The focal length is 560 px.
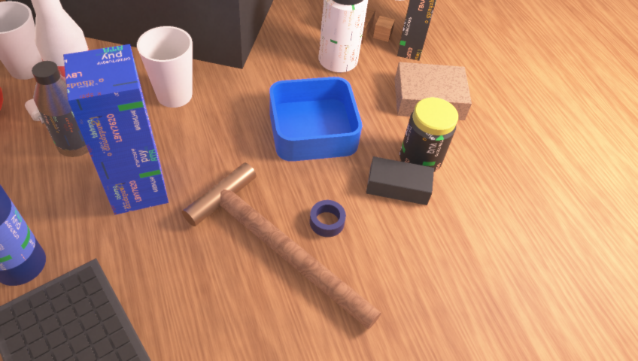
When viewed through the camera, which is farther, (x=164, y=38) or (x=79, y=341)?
(x=164, y=38)

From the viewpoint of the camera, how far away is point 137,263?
2.272 feet

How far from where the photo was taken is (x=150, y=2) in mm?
848

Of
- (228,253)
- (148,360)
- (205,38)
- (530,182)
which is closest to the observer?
(148,360)

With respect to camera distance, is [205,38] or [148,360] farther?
[205,38]

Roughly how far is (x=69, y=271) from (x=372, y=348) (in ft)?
1.22

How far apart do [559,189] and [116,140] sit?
0.61 m

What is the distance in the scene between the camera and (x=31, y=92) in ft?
2.79

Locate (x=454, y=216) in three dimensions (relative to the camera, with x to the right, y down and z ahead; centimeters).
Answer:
(18.8, 5.0, 77.0)

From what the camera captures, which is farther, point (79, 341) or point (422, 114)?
point (422, 114)

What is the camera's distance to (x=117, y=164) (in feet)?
2.16

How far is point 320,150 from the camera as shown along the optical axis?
0.80 meters

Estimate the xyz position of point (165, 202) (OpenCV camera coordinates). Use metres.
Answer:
(-0.207, 0.030, 0.746)

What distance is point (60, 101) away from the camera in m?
0.71

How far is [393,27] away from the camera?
38.79 inches

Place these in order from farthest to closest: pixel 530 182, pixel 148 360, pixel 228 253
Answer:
pixel 530 182, pixel 228 253, pixel 148 360

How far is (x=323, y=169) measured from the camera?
2.632 feet

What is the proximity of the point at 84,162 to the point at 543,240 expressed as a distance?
64.4 cm

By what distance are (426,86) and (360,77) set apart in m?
0.12

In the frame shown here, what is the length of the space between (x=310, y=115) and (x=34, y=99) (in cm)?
38.0

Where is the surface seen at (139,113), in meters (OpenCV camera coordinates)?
(-0.196, -0.073, 0.606)

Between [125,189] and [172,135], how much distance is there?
14.7 centimetres

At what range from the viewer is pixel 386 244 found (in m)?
0.73
